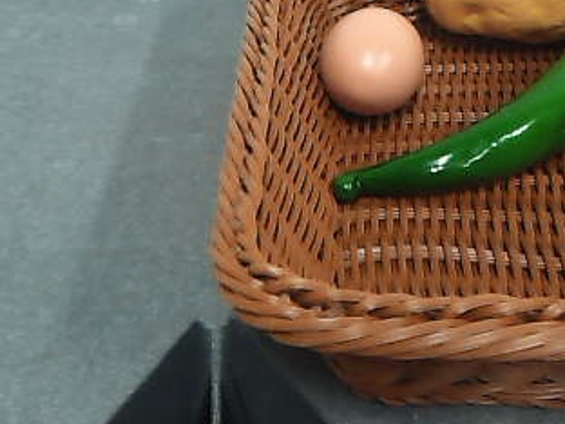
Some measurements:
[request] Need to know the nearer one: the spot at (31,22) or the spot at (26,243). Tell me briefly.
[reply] The spot at (26,243), by the look of it.
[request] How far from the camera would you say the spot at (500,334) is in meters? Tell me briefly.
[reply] Looks like 0.196 m.
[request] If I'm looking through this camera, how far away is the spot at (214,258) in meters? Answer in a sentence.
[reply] That's 0.220 m.
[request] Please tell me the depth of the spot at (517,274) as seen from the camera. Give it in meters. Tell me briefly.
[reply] Maybe 0.284 m.
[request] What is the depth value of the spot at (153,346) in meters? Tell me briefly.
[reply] 0.276 m, roughly.
